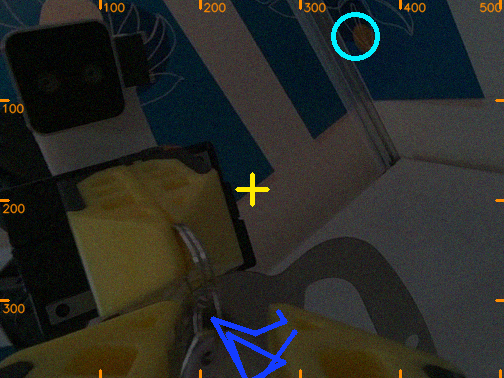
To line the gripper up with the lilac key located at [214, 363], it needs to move 0.003 metres left.
